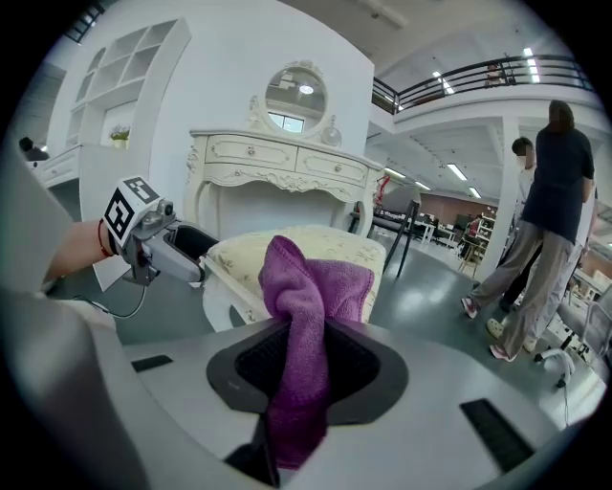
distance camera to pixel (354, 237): 36.4 centimeters
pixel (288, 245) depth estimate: 12.3 centimeters
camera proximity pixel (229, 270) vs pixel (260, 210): pixel (229, 270)
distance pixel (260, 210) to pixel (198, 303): 74.3 centimeters
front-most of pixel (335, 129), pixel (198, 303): pixel (198, 303)
